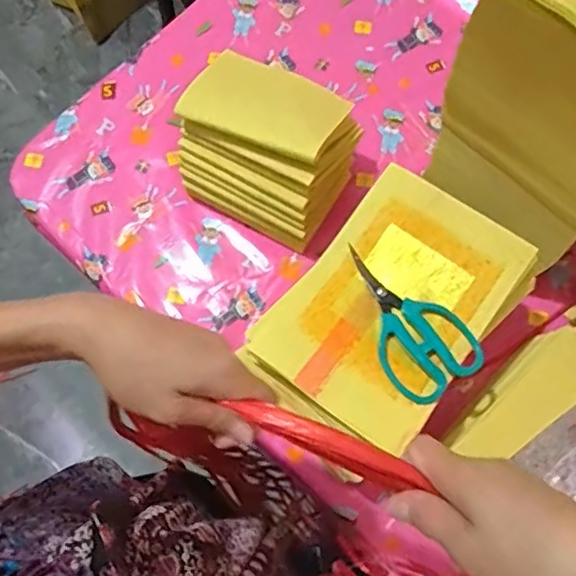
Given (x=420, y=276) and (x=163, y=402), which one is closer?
(x=163, y=402)

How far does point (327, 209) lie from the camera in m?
0.688

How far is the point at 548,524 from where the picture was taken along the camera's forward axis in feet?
0.892

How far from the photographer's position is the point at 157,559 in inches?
16.91

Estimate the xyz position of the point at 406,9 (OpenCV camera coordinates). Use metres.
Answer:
(0.152, -0.356, 0.773)

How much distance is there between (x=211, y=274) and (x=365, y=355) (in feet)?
0.751

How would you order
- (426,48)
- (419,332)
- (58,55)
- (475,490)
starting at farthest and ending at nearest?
(58,55) → (426,48) → (419,332) → (475,490)

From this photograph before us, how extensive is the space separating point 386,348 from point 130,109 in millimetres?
439

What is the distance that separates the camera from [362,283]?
1.813 ft

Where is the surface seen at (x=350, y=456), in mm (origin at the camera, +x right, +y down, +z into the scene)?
(36, 97, 349)

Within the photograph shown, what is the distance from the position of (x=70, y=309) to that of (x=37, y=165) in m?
0.464

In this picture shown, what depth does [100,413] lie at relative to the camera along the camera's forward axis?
138.6 cm

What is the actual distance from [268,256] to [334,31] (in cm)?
31.3

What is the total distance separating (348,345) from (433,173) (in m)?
0.209

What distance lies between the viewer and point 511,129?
483 mm

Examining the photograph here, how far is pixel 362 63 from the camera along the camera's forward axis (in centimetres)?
75.1

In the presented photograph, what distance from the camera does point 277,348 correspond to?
20.92 inches

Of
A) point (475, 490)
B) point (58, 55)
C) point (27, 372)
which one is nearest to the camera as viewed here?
point (475, 490)

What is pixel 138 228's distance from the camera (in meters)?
0.701

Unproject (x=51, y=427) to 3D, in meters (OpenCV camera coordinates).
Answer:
(-0.540, 0.319, 1.380)

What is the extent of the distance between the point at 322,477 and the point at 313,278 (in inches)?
8.46

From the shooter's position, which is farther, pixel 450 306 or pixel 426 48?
pixel 426 48
